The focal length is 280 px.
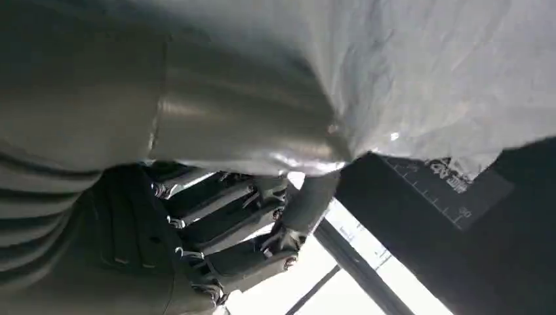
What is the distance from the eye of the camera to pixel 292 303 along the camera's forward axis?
2.650m

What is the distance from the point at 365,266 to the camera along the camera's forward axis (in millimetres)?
2492

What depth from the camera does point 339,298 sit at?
2.532 meters

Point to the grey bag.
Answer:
(393,78)

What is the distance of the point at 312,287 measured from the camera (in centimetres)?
263.1

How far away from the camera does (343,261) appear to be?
2546 millimetres

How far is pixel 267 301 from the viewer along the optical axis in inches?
107.27
